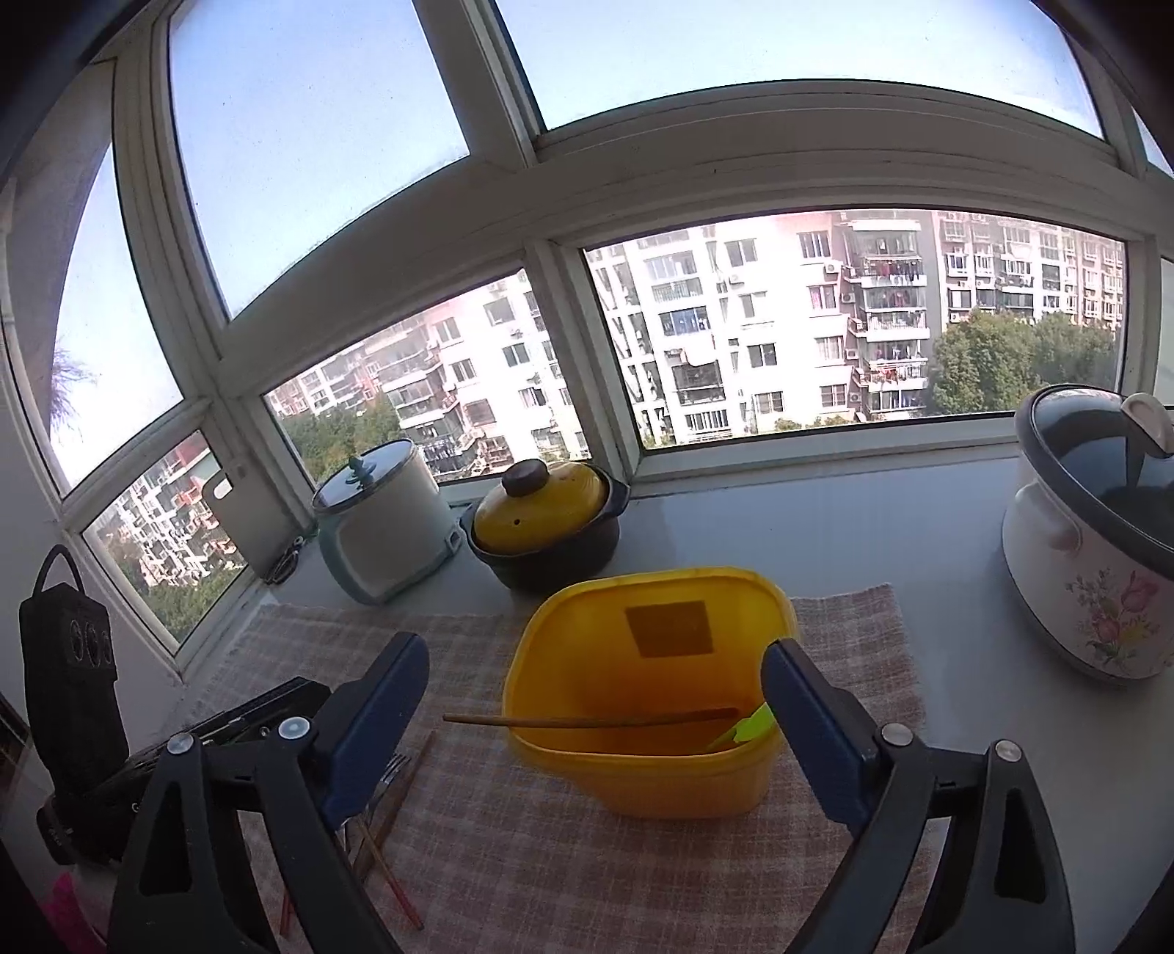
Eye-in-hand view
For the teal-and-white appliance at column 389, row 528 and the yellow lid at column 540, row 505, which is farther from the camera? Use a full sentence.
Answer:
Between the yellow lid at column 540, row 505 and the teal-and-white appliance at column 389, row 528, the one that lies farther from the camera is the teal-and-white appliance.
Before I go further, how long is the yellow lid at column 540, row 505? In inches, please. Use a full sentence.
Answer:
The overall length of the yellow lid at column 540, row 505 works out to 5.6 inches.
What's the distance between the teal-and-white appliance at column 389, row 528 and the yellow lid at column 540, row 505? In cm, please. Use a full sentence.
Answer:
The teal-and-white appliance at column 389, row 528 and the yellow lid at column 540, row 505 sit about 21.7 centimetres from each other.
